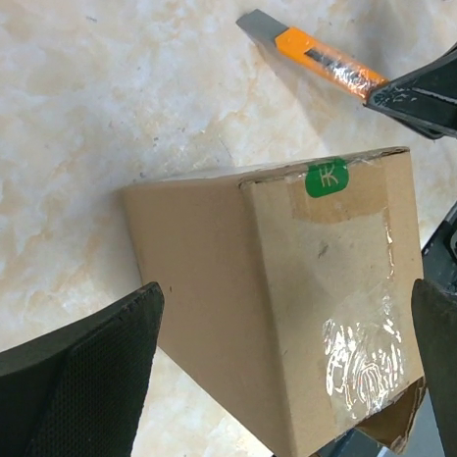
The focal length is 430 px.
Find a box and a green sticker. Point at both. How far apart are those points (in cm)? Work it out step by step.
Box: at (278, 249), depth ≈ 15.6 cm
Green sticker: at (327, 177), depth ≈ 16.7 cm
Difference in the image plane ≈ 3.4 cm
Depth difference = 16.7 - 15.6 = 1.1 cm
Straight-line distance = √(difference in the image plane² + depth difference²) = √(3.4² + 1.1²) = 3.6 cm
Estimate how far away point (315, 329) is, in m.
0.17
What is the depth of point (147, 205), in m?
0.25
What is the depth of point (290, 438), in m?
0.17
